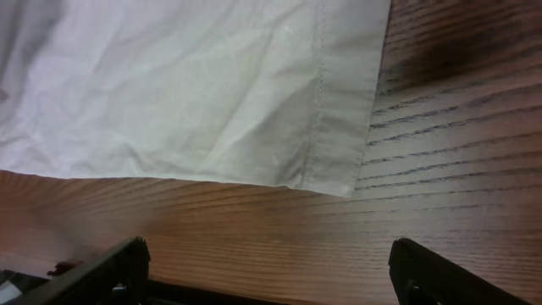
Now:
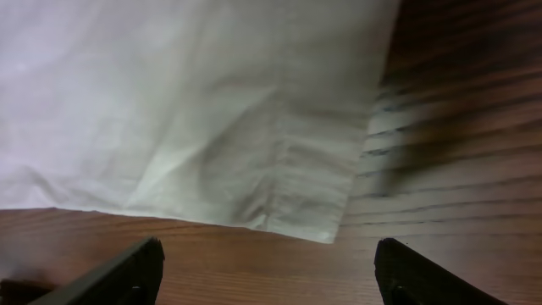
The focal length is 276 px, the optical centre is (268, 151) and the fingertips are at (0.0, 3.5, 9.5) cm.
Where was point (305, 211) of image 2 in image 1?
[331, 169]
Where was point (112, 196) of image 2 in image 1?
[187, 164]
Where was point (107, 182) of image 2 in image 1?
[185, 153]
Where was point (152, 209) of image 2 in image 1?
[216, 174]
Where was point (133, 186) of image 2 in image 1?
[204, 155]
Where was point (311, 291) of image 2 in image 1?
[330, 258]
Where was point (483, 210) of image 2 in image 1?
[460, 169]
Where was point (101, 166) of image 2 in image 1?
[182, 140]
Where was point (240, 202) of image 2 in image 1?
[284, 165]
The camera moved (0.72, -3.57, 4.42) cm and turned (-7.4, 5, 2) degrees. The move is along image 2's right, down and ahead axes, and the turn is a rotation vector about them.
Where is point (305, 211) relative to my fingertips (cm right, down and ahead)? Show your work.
In image 1: (331, 169)
Lens distortion: small
Without the rotation = (331, 169) rotated by (7.4, -5, -2) degrees = (306, 132)
Disparity in y = 132 - 211 = -79 px
Pixels from centre = 132 - 151 = -19 px
Depth = (focal length * move down - pixels from centre * move ahead) / disparity = (276 * (-3.57) - (-19) * 4.42) / (-79) = (-985.32 - (-83.98)) / (-79) = -901.34 / (-79) = 11.4 cm
Right of the camera = (x - centre x) * depth / focal length = (305 - 268) * 11.4 / 276 = 1.5 cm
Down from the camera = (y - centre y) * depth / focal length = (211 - 151) * 11.4 / 276 = 2.5 cm
From the fingertips = (right, down, depth) - fingertips = (1.5, 2.5, 11.4) - (0.0, 3.5, 9.5) = (1.5, -1.0, 1.9) cm
If I closed now, would that point be between the fingertips? no
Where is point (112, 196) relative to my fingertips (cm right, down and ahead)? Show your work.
In image 1: (187, 164)
Lens distortion: small
Without the rotation = (187, 164) rotated by (7.4, -5, -2) degrees = (160, 131)
Disparity in y = 131 - 196 = -65 px
Pixels from centre = 131 - 151 = -20 px
Depth = (focal length * move down - pixels from centre * move ahead) / disparity = (276 * (-3.57) - (-20) * 4.42) / (-65) = (-985.32 - (-88.4)) / (-65) = -896.92 / (-65) = 13.8 cm
Right of the camera = (x - centre x) * depth / focal length = (112 - 268) * 13.8 / 276 = -7.8 cm
Down from the camera = (y - centre y) * depth / focal length = (196 - 151) * 13.8 / 276 = 2.2 cm
From the fingertips = (right, down, depth) - fingertips = (-7.8, 2.2, 13.8) - (0.0, 3.5, 9.5) = (-7.8, -1.3, 4.3) cm
If I closed now, would that point be between the fingertips? no
